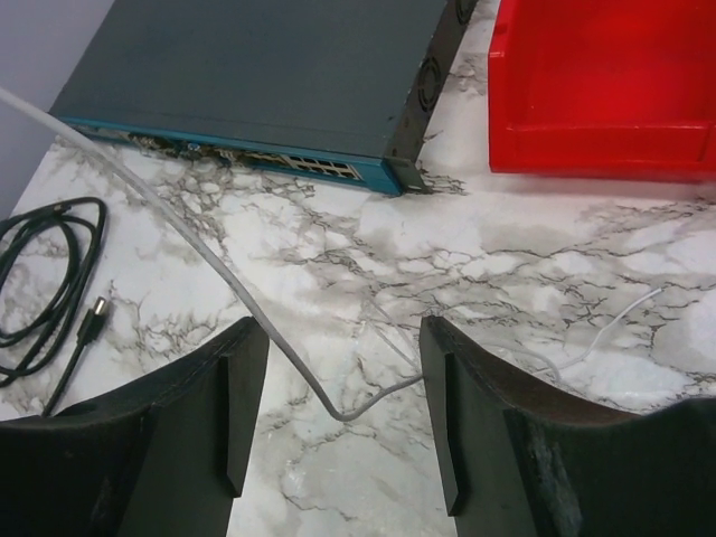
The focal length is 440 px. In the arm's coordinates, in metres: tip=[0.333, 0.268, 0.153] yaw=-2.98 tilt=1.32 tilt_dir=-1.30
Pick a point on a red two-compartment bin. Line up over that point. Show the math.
Red two-compartment bin: pixel (602, 84)
Going straight down, the gripper lands at: (442, 389)
Gap right in the picture: about 0.125 m
Gap up in the picture: about 0.182 m
Picture right, in the arm's axes = (cos(yaw), sin(yaw)) = (cos(-2.98), sin(-2.98)) = (-0.987, -0.161)
Picture up, in the arm's axes = (-sin(yaw), cos(yaw)) = (0.161, -0.987)
Move = gap right * picture right + gap up * picture up = 0.125 * (-0.987, -0.161) + 0.182 * (0.161, -0.987) = (-0.094, -0.200) m
Target = tip + move = (0.333, 0.268) + (-0.094, -0.200) = (0.239, 0.068) m
Distance to move = sqrt((-0.094)^2 + (-0.200)^2) = 0.221 m
Lined up to begin with (within 0.02 m)? 0.221 >= 0.02, so no
